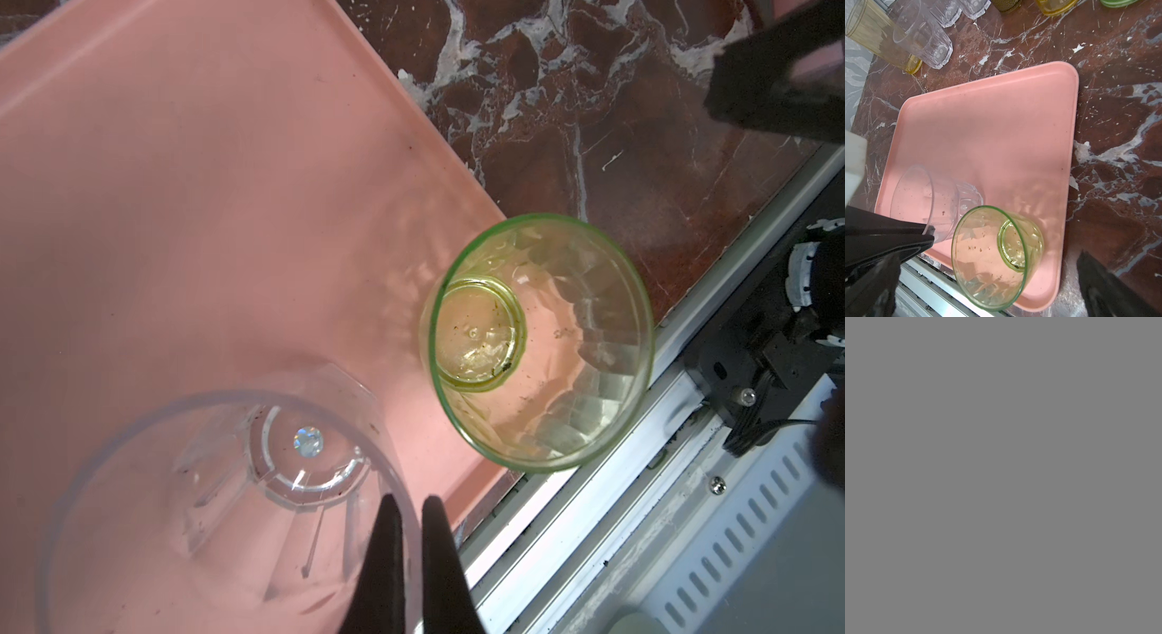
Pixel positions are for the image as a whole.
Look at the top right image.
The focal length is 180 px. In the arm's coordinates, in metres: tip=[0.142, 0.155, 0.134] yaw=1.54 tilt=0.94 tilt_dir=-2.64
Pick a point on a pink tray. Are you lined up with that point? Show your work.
Pink tray: pixel (986, 123)
Spot straight below the gripper: (1022, 249)
Error right in the image ≈ -0.081 m
Error up in the image ≈ 0.154 m
Image right, in the arm's axes = (cos(yaw), sin(yaw)) = (cos(1.54), sin(1.54)) = (0.031, 1.000)
Image up, in the arm's axes = (-sin(yaw), cos(yaw)) = (-1.000, 0.031)
Move = error right × image right + error up × image up = -0.081 × (0.031, 1.000) + 0.154 × (-1.000, 0.031) = (-0.157, -0.076) m
Target = tip + move = (0.142, 0.155) + (-0.157, -0.076) = (-0.015, 0.079) m
Distance to move = √((-0.157)² + (-0.076)²) = 0.174 m
Lined up (within 0.02 m)? 0.174 ≥ 0.02, so no
